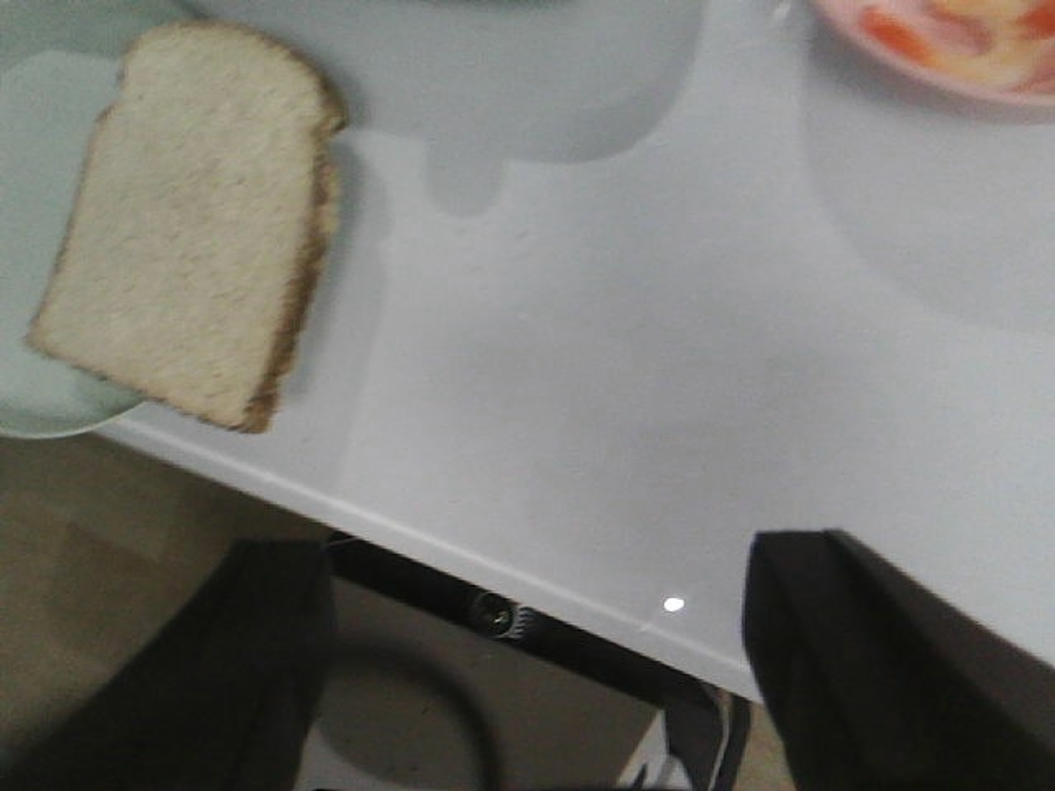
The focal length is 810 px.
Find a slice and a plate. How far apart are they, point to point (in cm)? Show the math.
Slice: at (203, 221), depth ≈ 28.8 cm
Plate: at (60, 48), depth ≈ 34.8 cm
Difference across the image ≈ 12.0 cm
Depth difference = 34.8 − 28.8 = 6.0 cm
Straight-line distance = √(difference across the image² + depth difference²) = √(12.0² + 6.0²) = 13.4 cm
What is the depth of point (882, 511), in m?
0.251
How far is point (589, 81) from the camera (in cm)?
29.3
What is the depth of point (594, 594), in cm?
27.0
